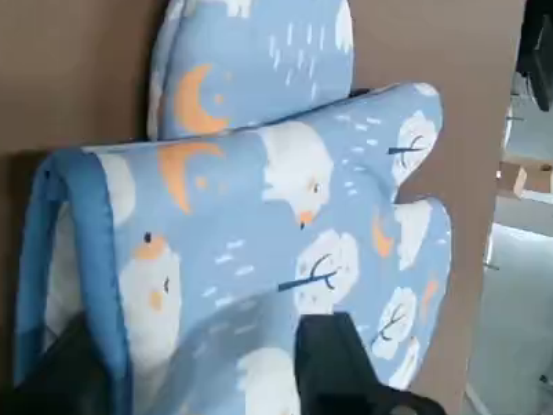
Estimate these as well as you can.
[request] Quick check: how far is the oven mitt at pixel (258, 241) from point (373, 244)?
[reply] about 82 millimetres
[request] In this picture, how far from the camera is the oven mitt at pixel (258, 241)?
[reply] about 176 millimetres
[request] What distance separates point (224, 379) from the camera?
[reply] about 177 millimetres
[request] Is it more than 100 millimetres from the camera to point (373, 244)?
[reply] yes
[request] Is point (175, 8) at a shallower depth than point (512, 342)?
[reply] yes
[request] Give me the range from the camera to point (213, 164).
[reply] about 154 millimetres
